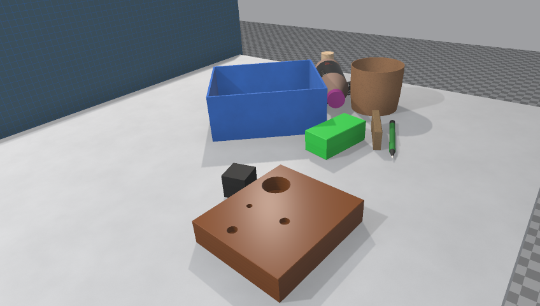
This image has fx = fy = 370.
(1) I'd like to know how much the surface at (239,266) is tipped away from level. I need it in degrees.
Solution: 90°.
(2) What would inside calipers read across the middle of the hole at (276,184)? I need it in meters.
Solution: 0.03 metres.
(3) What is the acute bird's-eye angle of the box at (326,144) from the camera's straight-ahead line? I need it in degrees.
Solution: 52°.
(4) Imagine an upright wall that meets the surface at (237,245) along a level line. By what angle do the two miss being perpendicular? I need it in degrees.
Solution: 1°.
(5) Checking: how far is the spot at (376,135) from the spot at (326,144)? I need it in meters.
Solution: 0.08 metres.
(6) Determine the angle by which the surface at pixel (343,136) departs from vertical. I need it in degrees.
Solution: 1°.
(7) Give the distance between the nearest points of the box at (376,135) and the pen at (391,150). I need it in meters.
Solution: 0.01 metres.
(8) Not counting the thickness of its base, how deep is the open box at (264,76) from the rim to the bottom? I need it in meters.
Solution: 0.07 metres.
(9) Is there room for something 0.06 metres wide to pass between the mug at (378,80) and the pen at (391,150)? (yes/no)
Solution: No.
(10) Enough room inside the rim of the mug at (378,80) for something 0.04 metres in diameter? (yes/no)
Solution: Yes.
